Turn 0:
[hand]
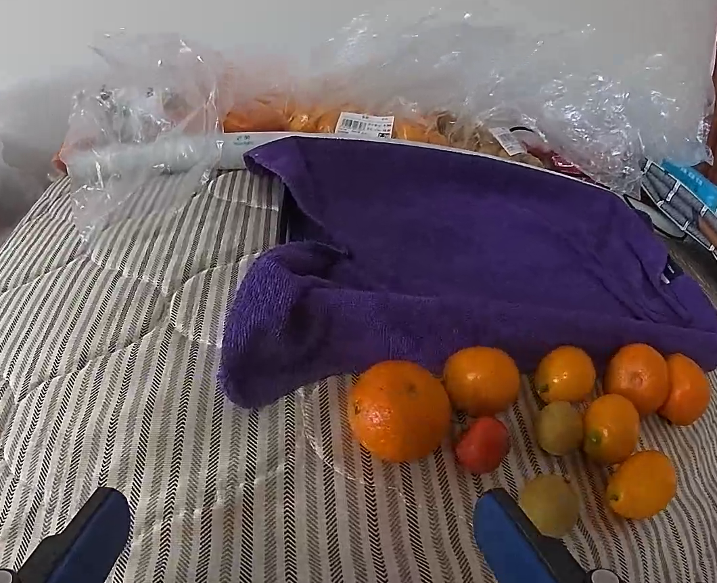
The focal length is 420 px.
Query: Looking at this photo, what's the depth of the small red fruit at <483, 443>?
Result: 152 mm
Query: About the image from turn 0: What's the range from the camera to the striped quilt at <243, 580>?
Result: 113 mm
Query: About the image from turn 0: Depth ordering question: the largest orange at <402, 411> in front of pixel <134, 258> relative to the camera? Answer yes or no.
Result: Yes
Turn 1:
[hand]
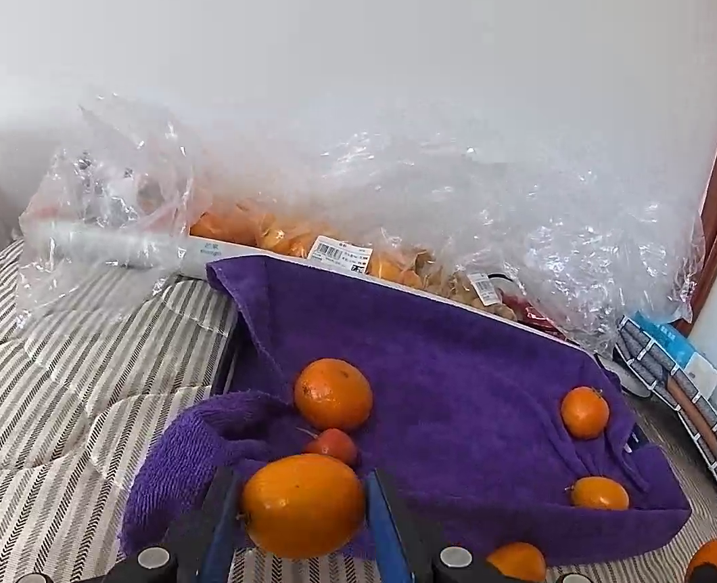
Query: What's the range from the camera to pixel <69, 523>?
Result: 116 mm
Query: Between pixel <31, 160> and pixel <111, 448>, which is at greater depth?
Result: Pixel <31, 160>
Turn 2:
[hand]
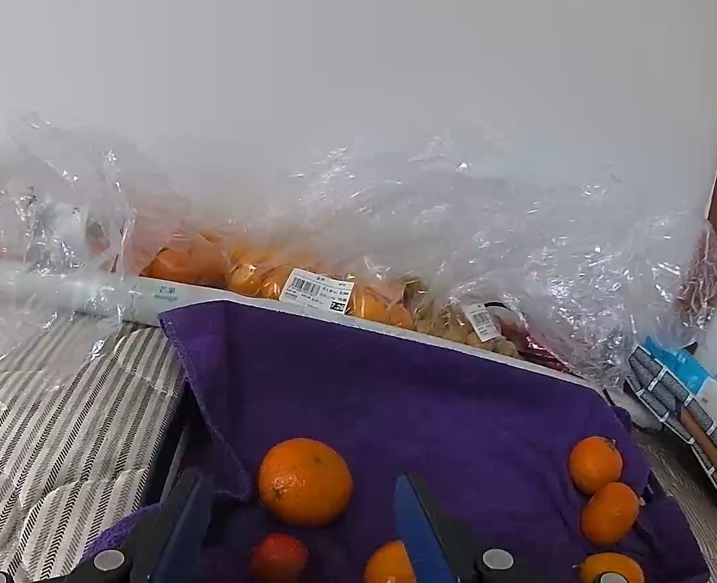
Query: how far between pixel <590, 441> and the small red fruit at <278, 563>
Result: 233 mm
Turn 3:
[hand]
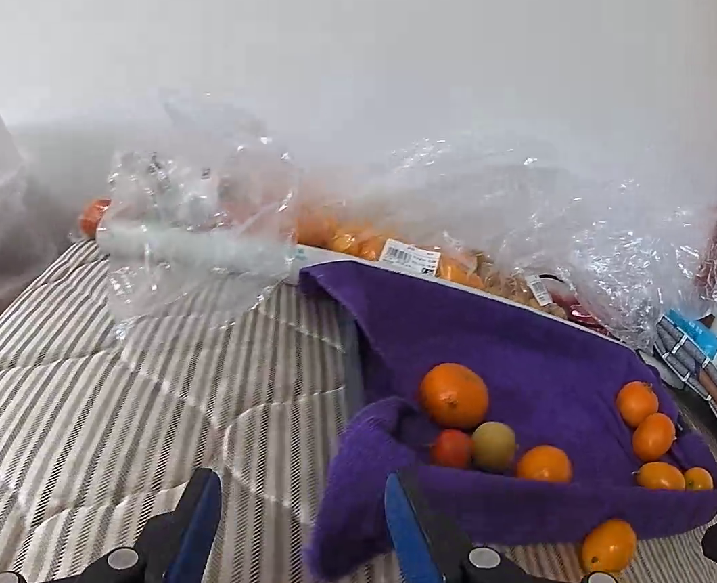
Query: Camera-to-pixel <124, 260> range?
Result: 228 mm
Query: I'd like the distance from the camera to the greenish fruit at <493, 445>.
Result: 198 mm
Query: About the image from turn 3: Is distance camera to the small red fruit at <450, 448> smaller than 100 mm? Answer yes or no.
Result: No
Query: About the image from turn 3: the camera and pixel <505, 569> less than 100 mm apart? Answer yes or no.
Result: Yes
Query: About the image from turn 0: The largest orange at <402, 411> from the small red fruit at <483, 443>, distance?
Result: 38 mm
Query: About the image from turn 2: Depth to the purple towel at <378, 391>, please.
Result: 274 mm
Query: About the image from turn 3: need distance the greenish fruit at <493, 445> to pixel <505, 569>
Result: 141 mm
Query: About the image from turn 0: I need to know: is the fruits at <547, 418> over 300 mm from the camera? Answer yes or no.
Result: No
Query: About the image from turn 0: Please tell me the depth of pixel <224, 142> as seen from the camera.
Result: 332 mm
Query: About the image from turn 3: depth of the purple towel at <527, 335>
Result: 358 mm
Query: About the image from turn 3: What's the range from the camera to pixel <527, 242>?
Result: 458 mm
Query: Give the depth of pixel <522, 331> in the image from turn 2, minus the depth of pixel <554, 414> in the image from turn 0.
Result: 218 mm
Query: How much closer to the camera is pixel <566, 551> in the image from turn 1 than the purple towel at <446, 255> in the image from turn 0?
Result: 105 mm
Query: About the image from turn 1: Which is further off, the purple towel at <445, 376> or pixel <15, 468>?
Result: The purple towel at <445, 376>
